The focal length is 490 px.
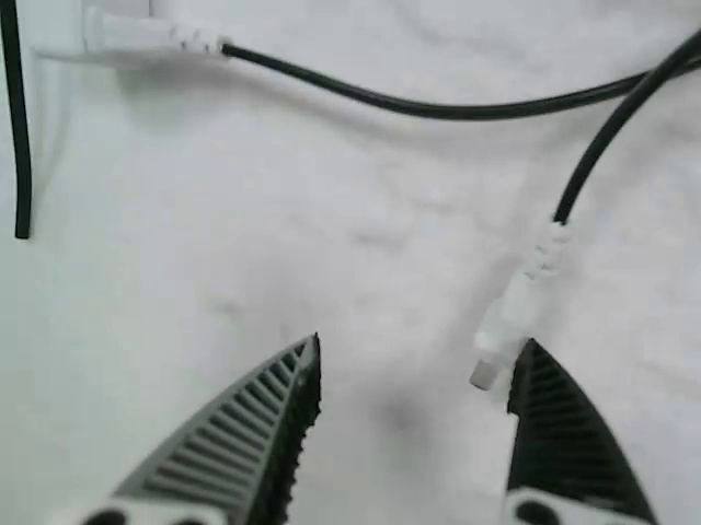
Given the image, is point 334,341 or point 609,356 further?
point 334,341

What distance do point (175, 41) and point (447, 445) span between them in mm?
150

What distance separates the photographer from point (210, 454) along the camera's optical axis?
8.8 cm

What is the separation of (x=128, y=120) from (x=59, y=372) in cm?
13.8

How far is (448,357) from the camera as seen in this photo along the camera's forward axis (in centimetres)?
15.5

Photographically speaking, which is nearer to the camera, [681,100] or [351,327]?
[681,100]

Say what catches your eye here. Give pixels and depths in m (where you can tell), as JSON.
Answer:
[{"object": "white plug", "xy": [508, 328], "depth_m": 0.144}, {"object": "black cable", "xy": [615, 131]}]

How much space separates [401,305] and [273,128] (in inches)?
2.76

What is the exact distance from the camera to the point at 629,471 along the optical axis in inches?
3.29

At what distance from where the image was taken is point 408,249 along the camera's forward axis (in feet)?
0.496

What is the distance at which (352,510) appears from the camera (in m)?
0.190

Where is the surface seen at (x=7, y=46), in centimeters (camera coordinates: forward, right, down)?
(18.4, -12.9, -8.2)

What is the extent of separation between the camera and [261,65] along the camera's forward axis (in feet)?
0.459

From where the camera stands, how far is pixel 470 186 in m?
0.139

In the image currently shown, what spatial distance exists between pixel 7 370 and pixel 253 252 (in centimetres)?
18.7

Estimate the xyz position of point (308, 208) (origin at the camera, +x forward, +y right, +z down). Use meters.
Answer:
(0.161, -0.014, -0.018)

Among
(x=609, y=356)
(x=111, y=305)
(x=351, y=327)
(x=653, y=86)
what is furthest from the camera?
(x=111, y=305)

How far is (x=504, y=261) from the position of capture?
0.140 m
